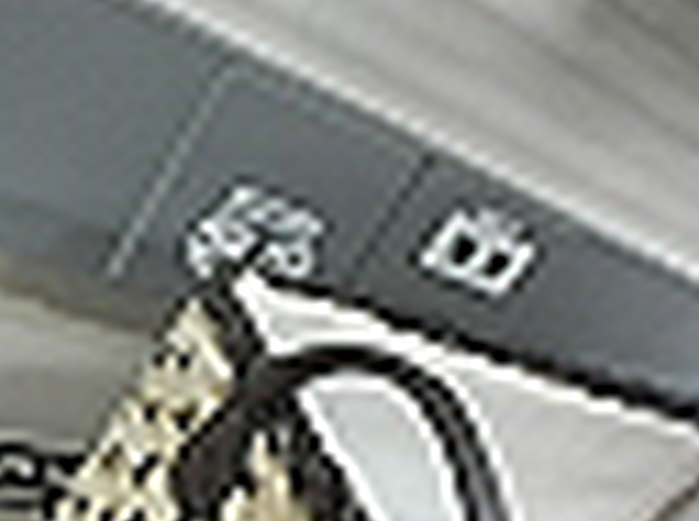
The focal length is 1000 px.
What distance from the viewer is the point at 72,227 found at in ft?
1.418

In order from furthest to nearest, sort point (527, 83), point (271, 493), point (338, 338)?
point (527, 83)
point (338, 338)
point (271, 493)

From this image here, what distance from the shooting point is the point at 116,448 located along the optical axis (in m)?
0.371

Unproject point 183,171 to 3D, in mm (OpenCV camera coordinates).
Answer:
(-75, -40, 444)

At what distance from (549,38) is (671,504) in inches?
10.73

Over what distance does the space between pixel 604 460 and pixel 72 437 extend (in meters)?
0.294

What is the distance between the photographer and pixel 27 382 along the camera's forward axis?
52.1cm

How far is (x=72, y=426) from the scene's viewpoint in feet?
1.811

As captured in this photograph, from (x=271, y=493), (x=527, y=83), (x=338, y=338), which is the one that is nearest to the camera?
(x=271, y=493)

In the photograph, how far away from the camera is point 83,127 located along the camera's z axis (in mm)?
410

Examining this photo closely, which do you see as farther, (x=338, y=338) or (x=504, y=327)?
(x=504, y=327)

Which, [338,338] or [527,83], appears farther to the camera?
[527,83]

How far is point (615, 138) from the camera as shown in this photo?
24.56 inches

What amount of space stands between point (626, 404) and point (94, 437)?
29.3 centimetres

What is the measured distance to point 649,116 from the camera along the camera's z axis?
62.8 centimetres

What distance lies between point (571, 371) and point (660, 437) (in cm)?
8.4

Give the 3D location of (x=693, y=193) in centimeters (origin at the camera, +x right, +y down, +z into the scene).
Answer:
(22.0, -4.2, 68.4)

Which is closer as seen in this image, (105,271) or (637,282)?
(105,271)

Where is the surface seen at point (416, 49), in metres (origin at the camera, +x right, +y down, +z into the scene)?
(0.032, -0.106, 0.523)

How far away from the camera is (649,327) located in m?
0.670

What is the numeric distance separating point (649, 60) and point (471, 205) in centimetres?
15.1

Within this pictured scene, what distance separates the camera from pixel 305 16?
1.579 ft

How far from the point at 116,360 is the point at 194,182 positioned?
14.2cm
